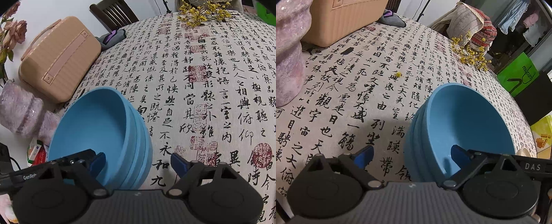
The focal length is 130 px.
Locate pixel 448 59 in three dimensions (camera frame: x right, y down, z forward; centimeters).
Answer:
(13.5, -21.4, 45.4)

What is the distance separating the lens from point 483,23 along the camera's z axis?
77.7 cm

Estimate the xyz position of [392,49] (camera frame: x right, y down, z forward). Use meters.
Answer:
(-0.058, -0.185, 0.330)

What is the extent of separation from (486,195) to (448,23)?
133.2 centimetres

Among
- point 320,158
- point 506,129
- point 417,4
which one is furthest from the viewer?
point 417,4

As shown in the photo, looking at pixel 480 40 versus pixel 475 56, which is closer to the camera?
pixel 475 56

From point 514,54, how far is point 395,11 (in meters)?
3.747

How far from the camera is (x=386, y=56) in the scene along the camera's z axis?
297 millimetres

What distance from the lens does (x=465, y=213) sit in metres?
0.040

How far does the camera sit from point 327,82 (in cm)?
19.5

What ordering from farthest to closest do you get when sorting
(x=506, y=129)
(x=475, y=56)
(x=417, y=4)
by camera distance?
(x=417, y=4), (x=475, y=56), (x=506, y=129)

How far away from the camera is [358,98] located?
212 mm

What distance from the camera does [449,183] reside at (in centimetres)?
6.2

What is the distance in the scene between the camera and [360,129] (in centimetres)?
18.7

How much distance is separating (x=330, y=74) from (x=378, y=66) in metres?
0.109

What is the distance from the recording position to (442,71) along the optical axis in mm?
383

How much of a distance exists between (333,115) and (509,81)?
2.948ft

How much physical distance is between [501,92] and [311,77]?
0.820 metres

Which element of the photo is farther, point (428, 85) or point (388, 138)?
point (428, 85)

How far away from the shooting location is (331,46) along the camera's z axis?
0.786 ft

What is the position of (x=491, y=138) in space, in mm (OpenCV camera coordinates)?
(118, 36, 167)

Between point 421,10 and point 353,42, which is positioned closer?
point 353,42

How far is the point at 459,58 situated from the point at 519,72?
446 millimetres
